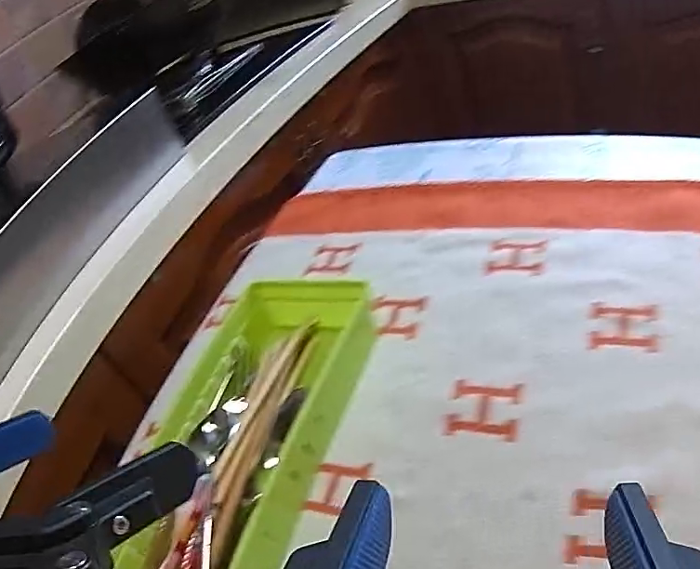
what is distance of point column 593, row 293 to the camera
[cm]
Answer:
39.3
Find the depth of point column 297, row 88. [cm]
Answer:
71.9
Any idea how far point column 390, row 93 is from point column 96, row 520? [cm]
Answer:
94.6
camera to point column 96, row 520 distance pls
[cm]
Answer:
12.6
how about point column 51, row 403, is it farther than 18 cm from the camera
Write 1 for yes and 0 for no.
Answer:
1
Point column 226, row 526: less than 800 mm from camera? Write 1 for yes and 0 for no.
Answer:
1
